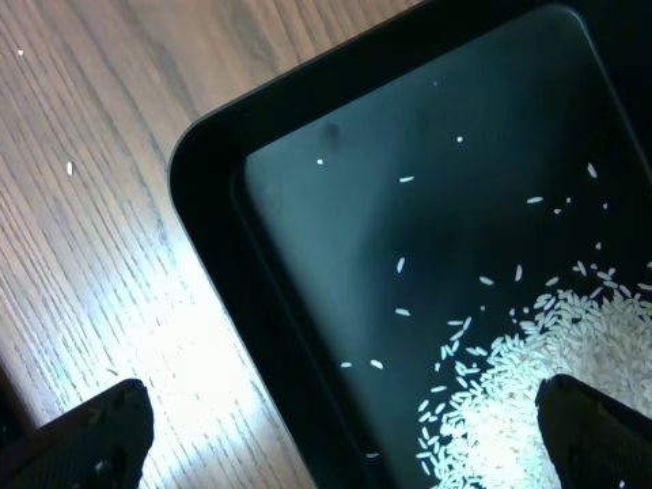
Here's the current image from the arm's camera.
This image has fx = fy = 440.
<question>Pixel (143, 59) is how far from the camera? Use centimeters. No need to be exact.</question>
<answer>20 cm</answer>
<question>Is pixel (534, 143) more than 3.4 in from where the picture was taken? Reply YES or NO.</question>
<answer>YES</answer>
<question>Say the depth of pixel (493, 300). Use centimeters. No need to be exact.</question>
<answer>19 cm</answer>
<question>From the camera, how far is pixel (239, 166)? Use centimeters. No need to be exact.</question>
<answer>20 cm</answer>
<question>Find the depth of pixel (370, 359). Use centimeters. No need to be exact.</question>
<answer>20 cm</answer>
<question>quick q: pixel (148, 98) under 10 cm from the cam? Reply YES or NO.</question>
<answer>NO</answer>
